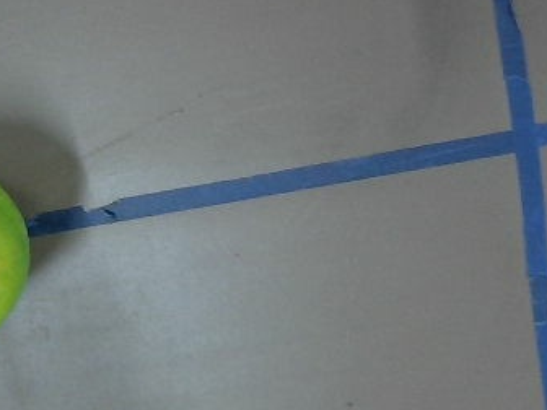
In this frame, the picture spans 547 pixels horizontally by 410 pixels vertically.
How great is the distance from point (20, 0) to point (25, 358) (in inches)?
6.26

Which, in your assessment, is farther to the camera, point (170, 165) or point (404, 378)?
point (404, 378)

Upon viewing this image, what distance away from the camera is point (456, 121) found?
31.1 cm

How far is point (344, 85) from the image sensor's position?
30.9cm

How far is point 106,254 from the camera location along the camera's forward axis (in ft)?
1.096

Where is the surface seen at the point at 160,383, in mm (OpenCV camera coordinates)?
(-51, 81, 351)

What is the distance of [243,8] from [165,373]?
16.7 cm

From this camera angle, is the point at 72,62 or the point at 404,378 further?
the point at 404,378

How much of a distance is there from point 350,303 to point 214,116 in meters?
0.102

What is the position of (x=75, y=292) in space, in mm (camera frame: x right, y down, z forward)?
(-87, 38, 340)

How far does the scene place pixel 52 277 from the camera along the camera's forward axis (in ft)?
1.111

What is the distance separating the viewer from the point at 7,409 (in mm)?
358

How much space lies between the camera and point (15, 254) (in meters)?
0.294

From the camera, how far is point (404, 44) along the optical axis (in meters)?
0.303

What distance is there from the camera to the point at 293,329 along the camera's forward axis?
0.341m

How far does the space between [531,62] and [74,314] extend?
0.225m

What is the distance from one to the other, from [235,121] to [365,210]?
6.7 centimetres

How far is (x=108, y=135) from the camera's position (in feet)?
1.046

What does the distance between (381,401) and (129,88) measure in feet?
0.589

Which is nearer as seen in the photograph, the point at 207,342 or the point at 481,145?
the point at 481,145

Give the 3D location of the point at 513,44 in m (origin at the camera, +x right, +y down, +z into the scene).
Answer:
(0.097, -0.065, 0.302)
